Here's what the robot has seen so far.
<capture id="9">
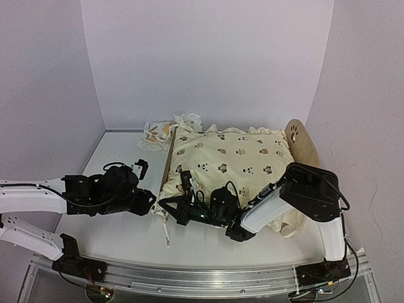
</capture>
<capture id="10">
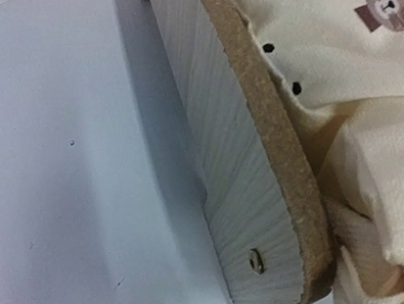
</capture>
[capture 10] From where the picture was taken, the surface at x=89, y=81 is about 28.8 centimeters away.
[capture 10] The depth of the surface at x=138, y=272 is 22.4 centimeters.
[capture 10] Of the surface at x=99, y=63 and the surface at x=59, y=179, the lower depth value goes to the surface at x=59, y=179.
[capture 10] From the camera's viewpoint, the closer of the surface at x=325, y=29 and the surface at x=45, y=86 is the surface at x=325, y=29.
